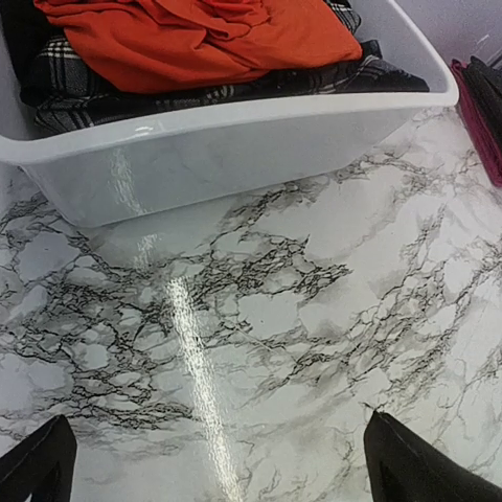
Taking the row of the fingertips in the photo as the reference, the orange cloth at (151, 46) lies above it.
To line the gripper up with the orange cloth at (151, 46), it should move 4.0 cm left and 12.5 cm up.
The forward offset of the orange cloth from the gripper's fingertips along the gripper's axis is 15.1 cm.
